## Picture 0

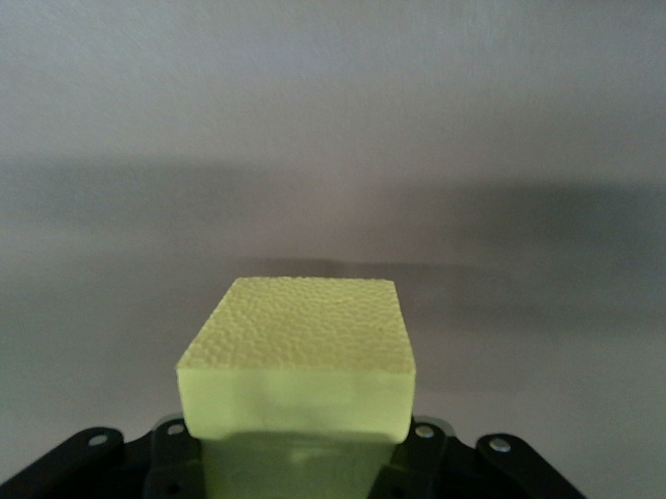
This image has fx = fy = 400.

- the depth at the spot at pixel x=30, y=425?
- 9.7 inches
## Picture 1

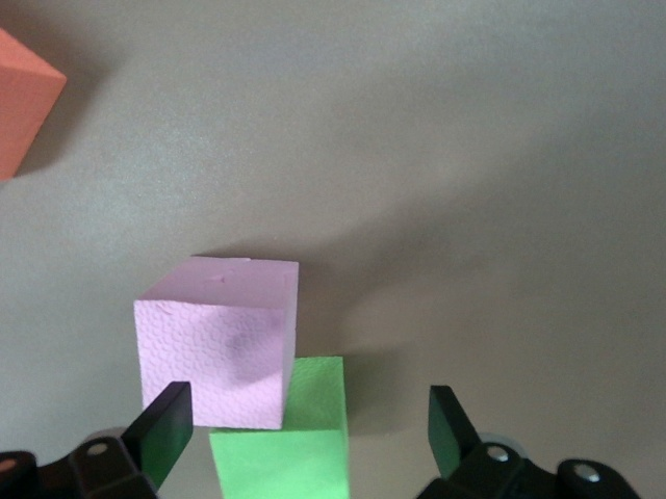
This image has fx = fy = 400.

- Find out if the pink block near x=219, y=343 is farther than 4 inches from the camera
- Yes
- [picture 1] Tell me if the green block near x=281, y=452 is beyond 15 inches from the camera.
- No
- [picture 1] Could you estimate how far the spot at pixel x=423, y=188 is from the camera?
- 8.1 inches
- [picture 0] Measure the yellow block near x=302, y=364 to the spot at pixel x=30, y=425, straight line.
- 9.7 inches
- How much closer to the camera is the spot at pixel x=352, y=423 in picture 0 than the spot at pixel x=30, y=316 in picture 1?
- 5.0 inches
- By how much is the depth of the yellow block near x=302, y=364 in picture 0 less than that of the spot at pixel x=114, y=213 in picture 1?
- 4.5 inches
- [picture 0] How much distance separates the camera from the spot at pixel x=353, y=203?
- 7.7 inches
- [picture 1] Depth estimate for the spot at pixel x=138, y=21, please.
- 7.3 inches
